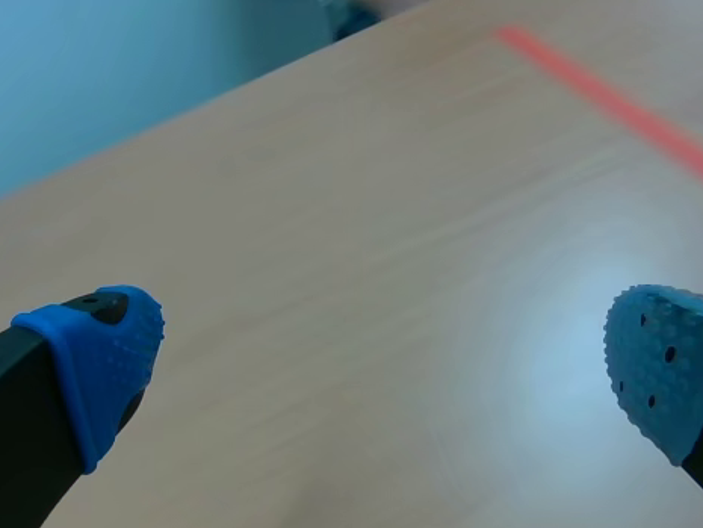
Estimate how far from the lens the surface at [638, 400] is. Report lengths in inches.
Approx. 4.1 in
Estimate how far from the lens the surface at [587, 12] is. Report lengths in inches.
Approx. 19.3 in
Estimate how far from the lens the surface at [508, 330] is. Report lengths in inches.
Approx. 12.4 in
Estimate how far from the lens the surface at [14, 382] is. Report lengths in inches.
Approx. 2.9 in
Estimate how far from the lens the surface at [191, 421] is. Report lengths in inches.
Approx. 12.7 in
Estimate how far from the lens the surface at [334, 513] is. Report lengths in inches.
Approx. 10.8 in
